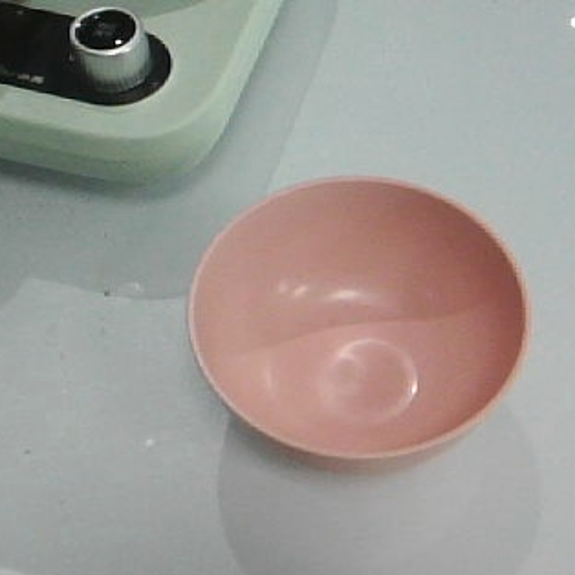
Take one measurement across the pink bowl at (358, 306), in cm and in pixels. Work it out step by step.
Real size ≈ 13.4 cm
Edges: (189, 318), (528, 318)
Apparent size = 528 − 189 = 339 px
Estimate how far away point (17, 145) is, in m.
0.416
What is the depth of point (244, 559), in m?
0.367
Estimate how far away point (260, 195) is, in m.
0.460
